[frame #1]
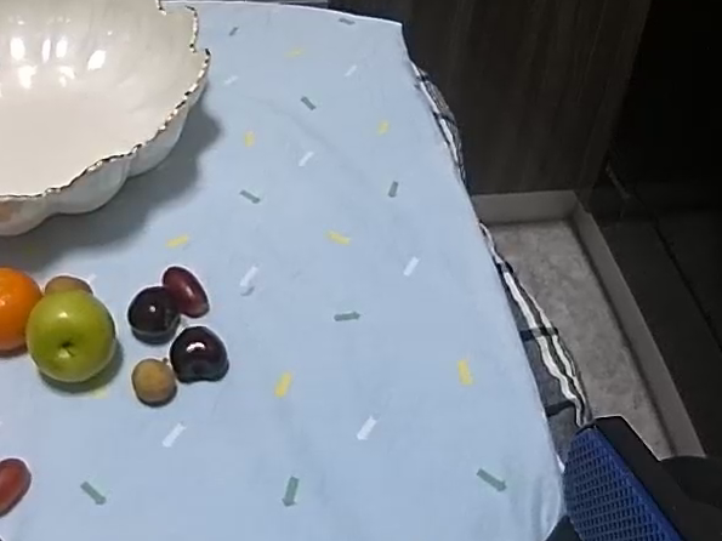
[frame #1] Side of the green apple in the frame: left.
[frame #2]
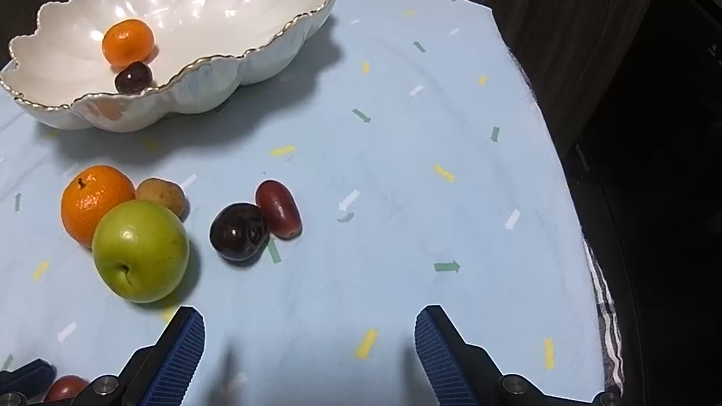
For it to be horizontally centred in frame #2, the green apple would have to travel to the right.
